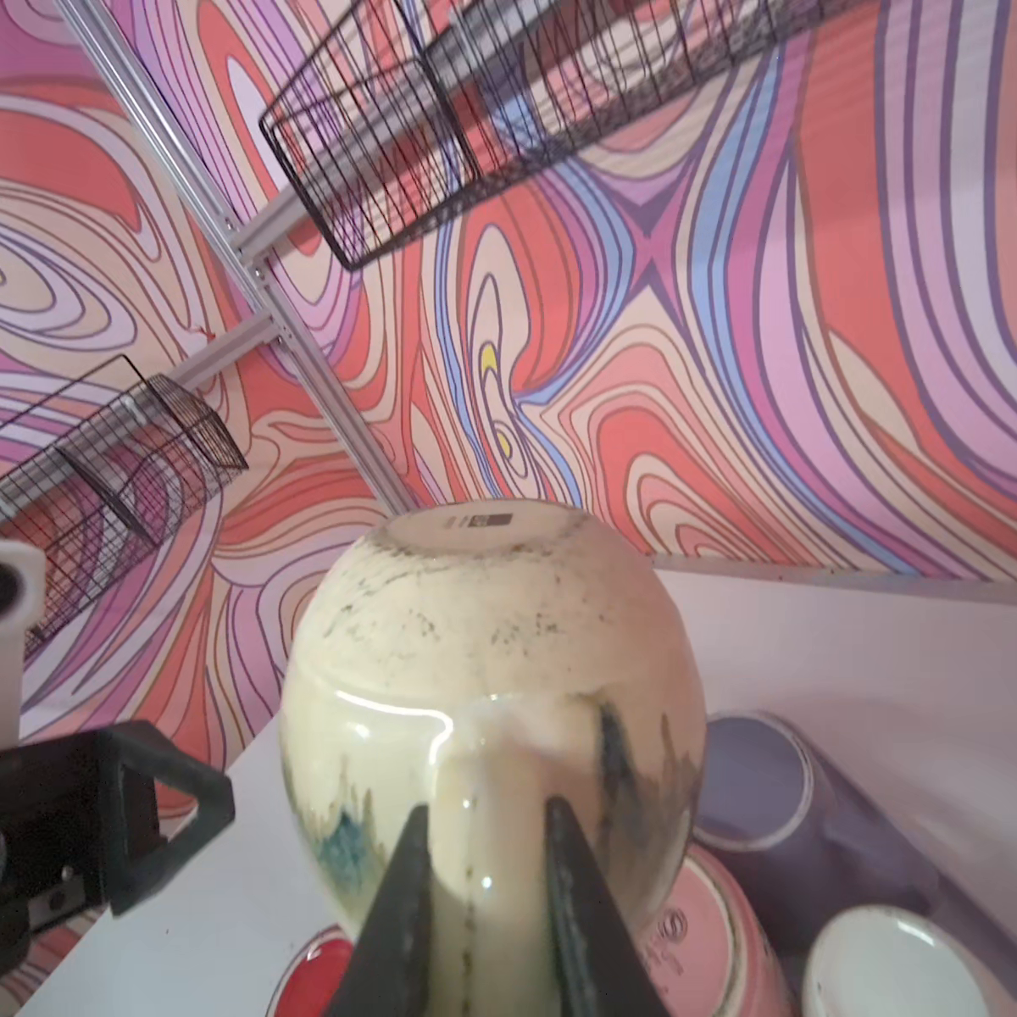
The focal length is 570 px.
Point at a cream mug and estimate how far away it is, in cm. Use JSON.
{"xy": [493, 680], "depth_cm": 9.7}
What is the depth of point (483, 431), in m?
0.701
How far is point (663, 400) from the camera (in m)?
0.511
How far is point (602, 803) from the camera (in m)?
0.094
